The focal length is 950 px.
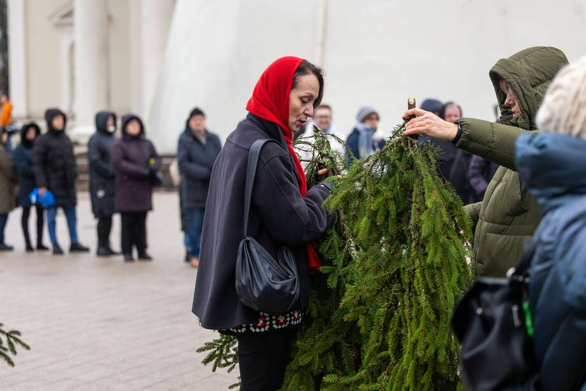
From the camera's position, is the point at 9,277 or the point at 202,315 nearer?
the point at 202,315

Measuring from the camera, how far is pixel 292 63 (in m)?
3.47

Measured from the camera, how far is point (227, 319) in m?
3.36

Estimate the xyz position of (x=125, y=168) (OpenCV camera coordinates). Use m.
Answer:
(-1.99, -0.32, 11.22)

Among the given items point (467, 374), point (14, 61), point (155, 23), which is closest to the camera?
point (467, 374)

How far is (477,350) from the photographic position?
199cm

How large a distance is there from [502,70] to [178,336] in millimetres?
4308

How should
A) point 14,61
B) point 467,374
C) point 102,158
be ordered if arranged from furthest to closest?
point 14,61 > point 102,158 > point 467,374

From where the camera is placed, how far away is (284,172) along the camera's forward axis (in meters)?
3.37

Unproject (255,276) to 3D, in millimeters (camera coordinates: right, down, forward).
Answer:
(-128, 278, 3252)

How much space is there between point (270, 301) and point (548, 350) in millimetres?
1424

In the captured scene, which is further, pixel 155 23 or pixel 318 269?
pixel 155 23

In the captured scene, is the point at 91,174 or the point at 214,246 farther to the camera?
the point at 91,174

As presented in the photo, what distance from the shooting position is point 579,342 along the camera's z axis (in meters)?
1.91

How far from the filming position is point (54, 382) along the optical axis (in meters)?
5.78

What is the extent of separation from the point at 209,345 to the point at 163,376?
84.5 inches

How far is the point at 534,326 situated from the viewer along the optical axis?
1.99 metres

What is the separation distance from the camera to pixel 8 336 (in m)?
4.14

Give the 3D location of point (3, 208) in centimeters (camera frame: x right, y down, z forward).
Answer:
(-391, 17, 1277)

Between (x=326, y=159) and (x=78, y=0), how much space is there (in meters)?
28.2

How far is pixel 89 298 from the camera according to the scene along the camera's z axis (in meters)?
8.86

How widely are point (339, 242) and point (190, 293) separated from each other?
5.77 meters

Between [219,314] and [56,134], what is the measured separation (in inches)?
370
